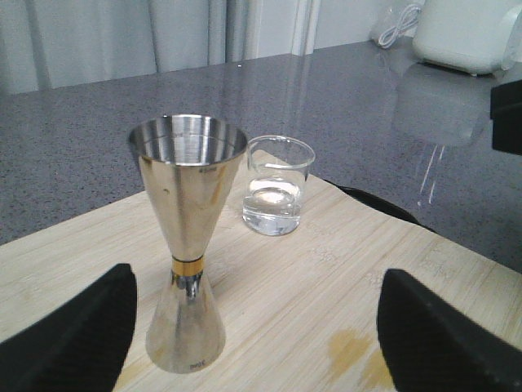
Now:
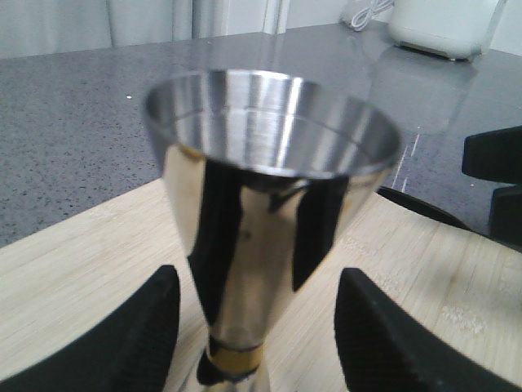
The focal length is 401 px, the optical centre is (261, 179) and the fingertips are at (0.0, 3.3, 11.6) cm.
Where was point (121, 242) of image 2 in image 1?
[144, 220]
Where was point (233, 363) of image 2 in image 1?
[181, 270]
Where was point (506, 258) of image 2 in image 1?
[437, 244]
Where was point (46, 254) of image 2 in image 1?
[93, 225]
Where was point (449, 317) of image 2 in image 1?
[370, 280]
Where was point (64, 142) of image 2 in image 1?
[113, 152]
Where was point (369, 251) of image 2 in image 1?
[323, 234]
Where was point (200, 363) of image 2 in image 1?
[171, 275]
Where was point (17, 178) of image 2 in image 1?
[78, 177]
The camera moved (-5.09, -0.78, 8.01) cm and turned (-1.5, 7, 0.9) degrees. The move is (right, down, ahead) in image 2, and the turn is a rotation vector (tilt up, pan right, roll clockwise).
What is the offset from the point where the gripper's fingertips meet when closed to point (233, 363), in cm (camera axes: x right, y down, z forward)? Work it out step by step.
Same point in image 1: (181, 270)
Lens distortion: small
Corrected for the turn = (181, 270) rotated by (1.5, -7, -0.9) degrees = (131, 263)
Parallax in x = 131 - 233 = -102 px
Pixels from centre = 131 - 261 = -130 px
Depth = (focal length · move right - pixels from centre · move ahead) / parallax = (401 · (-5.09) - (-130) · 8.01) / (-102) = (-2041.09 - (-1041.3)) / (-102) = -999.79 / (-102) = 9.8 cm
Right of the camera = (x - centre x) · depth / focal length = (233 - 261) · 9.8 / 401 = -0.7 cm
Down from the camera = (y - centre y) · depth / focal length = (363 - 179) · 9.8 / 401 = 4.5 cm
Offset = (right, down, depth) - fingertips = (-0.7, 4.5, 9.8) - (0.0, 3.3, 11.6) = (-0.7, 1.2, -1.8) cm
Between the fingers? yes
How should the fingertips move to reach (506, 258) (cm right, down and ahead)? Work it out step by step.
Same point in image 1: (437, 244)
Lens distortion: small
Corrected for the turn = (437, 244) rotated by (1.5, -7, -0.9) degrees = (382, 228)
Parallax in x = 382 - 506 = -124 px
Pixels from centre = 382 - 261 = 121 px
Depth = (focal length · move right - pixels from centre · move ahead) / parallax = (401 · (-5.09) - 121 · 8.01) / (-124) = (-2041.09 - 969.21) / (-124) = -3010.3 / (-124) = 24.3 cm
Right of the camera ≈ 14.7 cm
Down from the camera ≈ 4.7 cm
Offset = (right, down, depth) - fingertips = (14.7, 4.7, 24.3) - (0.0, 3.3, 11.6) = (14.7, 1.4, 12.7) cm
Between the fingers? no
